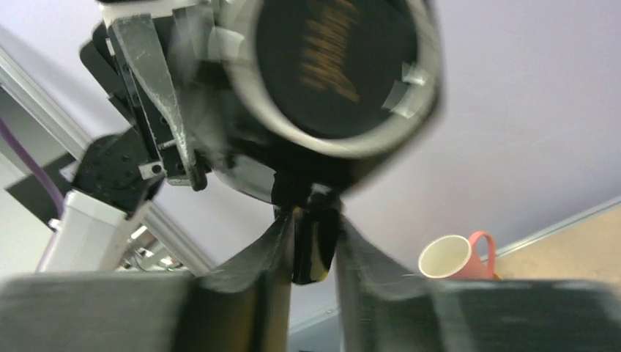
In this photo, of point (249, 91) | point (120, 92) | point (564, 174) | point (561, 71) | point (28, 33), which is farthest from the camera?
point (28, 33)

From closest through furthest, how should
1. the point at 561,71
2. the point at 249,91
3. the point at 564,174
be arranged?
the point at 249,91 → the point at 561,71 → the point at 564,174

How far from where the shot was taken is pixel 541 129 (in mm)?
505

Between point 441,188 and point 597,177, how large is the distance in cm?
24.3

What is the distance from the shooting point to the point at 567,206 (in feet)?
1.770

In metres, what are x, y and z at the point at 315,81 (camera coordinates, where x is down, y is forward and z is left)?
(-0.030, 0.096, 0.000)

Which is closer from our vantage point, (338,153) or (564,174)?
(338,153)

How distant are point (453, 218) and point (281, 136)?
568 millimetres

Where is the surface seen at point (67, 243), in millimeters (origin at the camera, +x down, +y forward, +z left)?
(58, 292, 232)

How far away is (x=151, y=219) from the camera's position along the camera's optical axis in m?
0.667

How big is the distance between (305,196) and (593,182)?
616 mm

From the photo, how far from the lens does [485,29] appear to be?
464 millimetres

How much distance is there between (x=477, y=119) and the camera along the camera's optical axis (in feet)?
1.692

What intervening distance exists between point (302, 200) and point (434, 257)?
1.425 ft

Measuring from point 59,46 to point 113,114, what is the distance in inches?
5.55

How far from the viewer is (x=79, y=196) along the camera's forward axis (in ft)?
0.908

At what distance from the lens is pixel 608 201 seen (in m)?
0.510

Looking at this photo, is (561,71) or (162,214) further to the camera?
(162,214)

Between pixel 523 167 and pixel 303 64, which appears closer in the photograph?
pixel 303 64

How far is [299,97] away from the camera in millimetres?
95

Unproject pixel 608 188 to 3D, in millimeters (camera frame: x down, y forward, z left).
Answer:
(14, 518, -481)

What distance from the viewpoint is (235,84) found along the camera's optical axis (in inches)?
3.64

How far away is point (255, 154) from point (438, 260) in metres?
0.454
